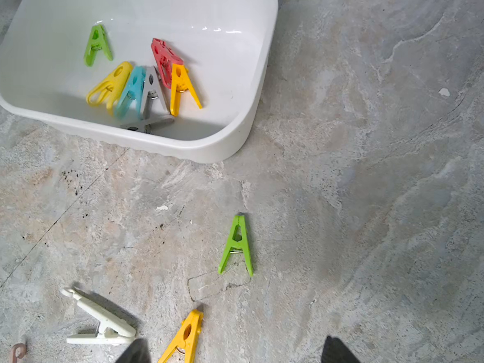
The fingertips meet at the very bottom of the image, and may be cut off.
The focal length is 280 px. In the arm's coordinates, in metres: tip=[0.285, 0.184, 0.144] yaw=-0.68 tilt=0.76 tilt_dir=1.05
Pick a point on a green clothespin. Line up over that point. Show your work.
Green clothespin: at (238, 235)
Where the gripper would land: (256, 313)
Gap right in the picture ≈ -0.014 m
Gap up in the picture ≈ 0.061 m
Picture right, in the arm's axes = (cos(yaw), sin(yaw)) = (cos(-0.68), sin(-0.68)) = (0.778, -0.629)
Picture up, in the arm's axes = (-sin(yaw), cos(yaw)) = (0.629, 0.778)
Move = gap right · picture right + gap up · picture up = -0.014 · (0.778, -0.629) + 0.061 · (0.629, 0.778) = (0.027, 0.056) m
Goal = tip + move = (0.285, 0.184) + (0.027, 0.056) = (0.312, 0.240) m
Length of the move = √(0.027² + 0.056²) = 0.062 m
Lined up to begin with (within 0.02 m)? 0.062 ≥ 0.02, so no
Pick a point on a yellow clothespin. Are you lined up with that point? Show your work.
Yellow clothespin: at (186, 337)
Where the gripper would land: (256, 313)
Gap right in the picture ≈ -0.057 m
Gap up in the picture ≈ -0.018 m
Picture right, in the arm's axes = (cos(yaw), sin(yaw)) = (cos(-0.68), sin(-0.68)) = (0.778, -0.629)
Picture up, in the arm's axes = (-sin(yaw), cos(yaw)) = (0.629, 0.778)
Move = gap right · picture right + gap up · picture up = -0.057 · (0.778, -0.629) + (-0.018) · (0.629, 0.778) = (-0.056, 0.022) m
Goal = tip + move = (0.285, 0.184) + (-0.056, 0.022) = (0.229, 0.206) m
Length of the move = √((-0.056)² + 0.022²) = 0.060 m
Lined up (within 0.02 m)? 0.060 ≥ 0.02, so no
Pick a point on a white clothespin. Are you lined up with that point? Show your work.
White clothespin: at (115, 332)
Where the gripper would land: (256, 313)
Gap right in the picture ≈ -0.121 m
Gap up in the picture ≈ -0.017 m
Picture right, in the arm's axes = (cos(yaw), sin(yaw)) = (cos(-0.68), sin(-0.68)) = (0.778, -0.629)
Picture up, in the arm's axes = (-sin(yaw), cos(yaw)) = (0.629, 0.778)
Move = gap right · picture right + gap up · picture up = -0.121 · (0.778, -0.629) + (-0.017) · (0.629, 0.778) = (-0.105, 0.063) m
Goal = tip + move = (0.285, 0.184) + (-0.105, 0.063) = (0.180, 0.247) m
Length of the move = √((-0.105)² + 0.063²) = 0.122 m
Lined up (within 0.02 m)? 0.122 ≥ 0.02, so no
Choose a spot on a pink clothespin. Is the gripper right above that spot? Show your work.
Pink clothespin: at (167, 58)
Where the gripper would land: (256, 313)
Gap right in the picture ≈ -0.086 m
Gap up in the picture ≈ 0.227 m
Picture right, in the arm's axes = (cos(yaw), sin(yaw)) = (cos(-0.68), sin(-0.68)) = (0.778, -0.629)
Picture up, in the arm's axes = (-sin(yaw), cos(yaw)) = (0.629, 0.778)
Move = gap right · picture right + gap up · picture up = -0.086 · (0.778, -0.629) + 0.227 · (0.629, 0.778) = (0.076, 0.231) m
Goal = tip + move = (0.285, 0.184) + (0.076, 0.231) = (0.361, 0.415) m
Length of the move = √(0.076² + 0.231²) = 0.243 m
Lined up (within 0.02 m)? 0.243 ≥ 0.02, so no
